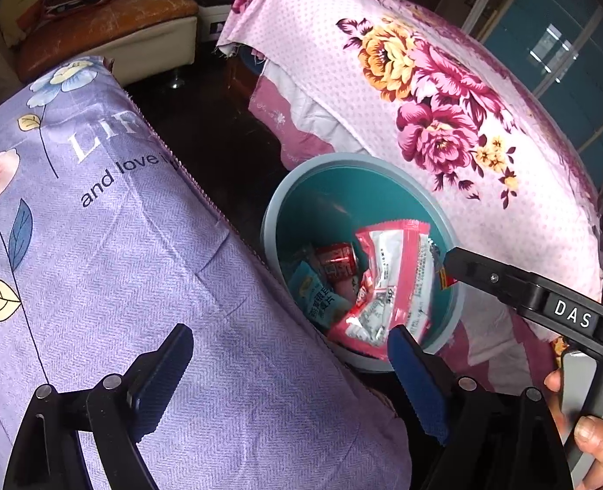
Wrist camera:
sensor-to-purple flowered cloth near column 121, row 257 distance ... 13.2cm.
point-to-point distance the spot at pixel column 255, row 219–the spot at pixel column 484, row 87 ... 66.0cm.
the spot at pixel column 263, row 161 z distance from camera ... 85.6cm.
camera depth of the spot at pixel column 232, row 313 ... 13.8cm.
measured distance the purple flowered cloth near column 121, row 257 to the spot at pixel column 148, row 81 ... 117.0cm.
deeper object, the spot at pixel column 111, row 253 vs the spot at pixel column 148, row 81 ... The spot at pixel column 148, row 81.
